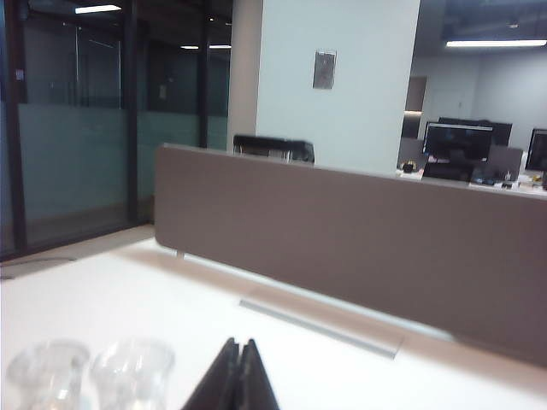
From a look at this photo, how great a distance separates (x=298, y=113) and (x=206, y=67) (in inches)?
83.28

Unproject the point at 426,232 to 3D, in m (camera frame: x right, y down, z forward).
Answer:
(0.311, 0.061, 0.820)

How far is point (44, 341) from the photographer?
2.420 ft

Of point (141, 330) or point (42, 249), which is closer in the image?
point (141, 330)

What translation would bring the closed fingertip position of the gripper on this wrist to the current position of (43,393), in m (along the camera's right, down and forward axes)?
(-0.286, 0.201, 0.392)

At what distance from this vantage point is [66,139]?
285.7cm

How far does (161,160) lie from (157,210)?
16.1cm

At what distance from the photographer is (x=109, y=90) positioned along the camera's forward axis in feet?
10.053

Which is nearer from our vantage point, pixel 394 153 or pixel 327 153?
pixel 327 153

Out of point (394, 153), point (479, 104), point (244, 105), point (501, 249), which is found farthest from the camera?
point (479, 104)

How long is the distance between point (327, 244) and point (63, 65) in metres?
2.668

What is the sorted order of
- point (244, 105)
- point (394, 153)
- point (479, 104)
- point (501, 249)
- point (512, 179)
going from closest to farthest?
point (501, 249) < point (244, 105) < point (394, 153) < point (512, 179) < point (479, 104)

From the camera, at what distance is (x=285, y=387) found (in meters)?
0.662

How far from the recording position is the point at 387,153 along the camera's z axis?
7.380 ft

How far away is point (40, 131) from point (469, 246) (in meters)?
2.858

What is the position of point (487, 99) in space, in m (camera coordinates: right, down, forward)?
(2.347, -1.171, 4.385)

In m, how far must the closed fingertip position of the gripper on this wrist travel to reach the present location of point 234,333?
0.761

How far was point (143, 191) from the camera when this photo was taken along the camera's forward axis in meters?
3.521

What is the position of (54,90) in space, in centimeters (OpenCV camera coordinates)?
(-156.6, -78.9, 272.9)

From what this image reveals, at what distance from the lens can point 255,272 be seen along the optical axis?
1.071 m

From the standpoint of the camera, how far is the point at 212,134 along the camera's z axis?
389.8 centimetres

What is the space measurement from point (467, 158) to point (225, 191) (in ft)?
8.704

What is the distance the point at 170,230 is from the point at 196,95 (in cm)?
276.4

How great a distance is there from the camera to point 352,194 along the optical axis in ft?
2.894

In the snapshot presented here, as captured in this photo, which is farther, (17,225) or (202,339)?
(17,225)

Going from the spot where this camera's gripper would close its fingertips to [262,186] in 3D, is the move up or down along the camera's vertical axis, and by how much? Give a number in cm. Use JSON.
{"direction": "up", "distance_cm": 8.1}

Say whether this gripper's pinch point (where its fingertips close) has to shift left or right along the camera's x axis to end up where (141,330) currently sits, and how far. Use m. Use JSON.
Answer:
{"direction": "left", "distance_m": 0.270}
